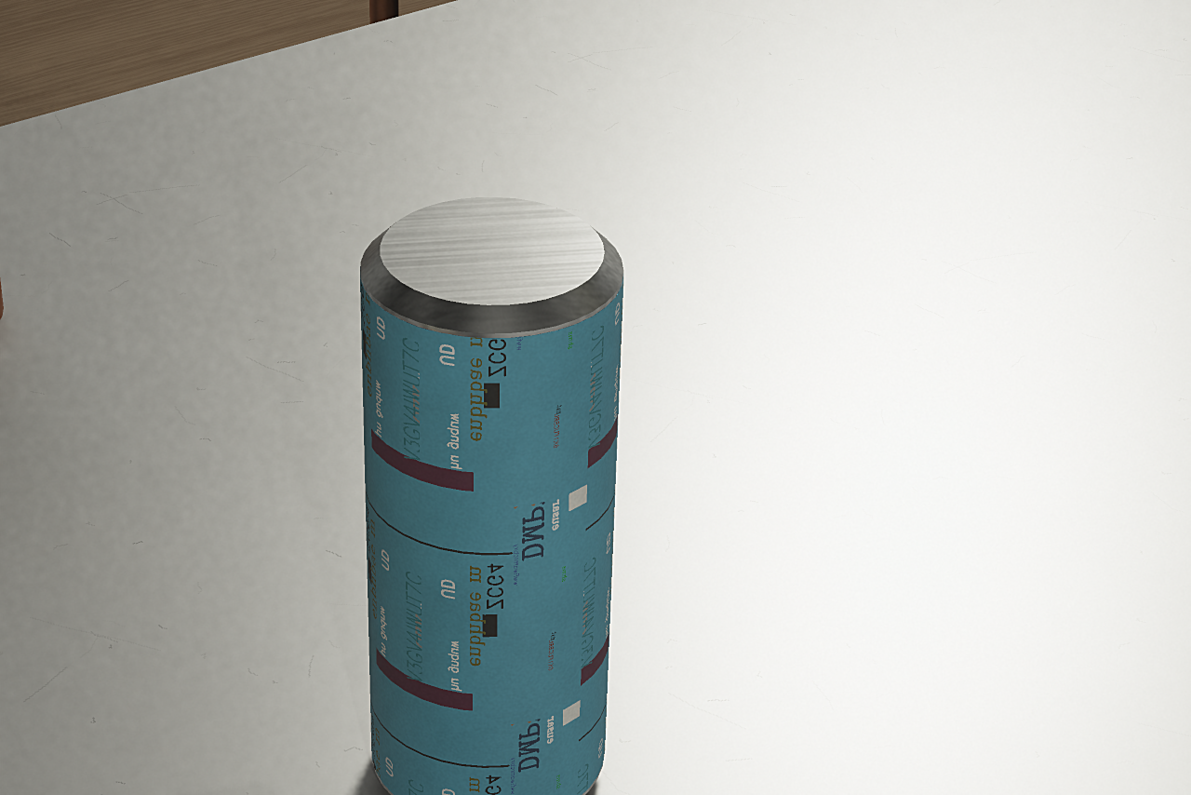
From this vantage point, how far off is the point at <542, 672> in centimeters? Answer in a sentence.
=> I'd estimate 52.7 centimetres.
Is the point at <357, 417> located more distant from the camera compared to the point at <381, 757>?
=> yep
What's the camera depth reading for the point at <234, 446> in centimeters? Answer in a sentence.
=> That's 68.0 centimetres.
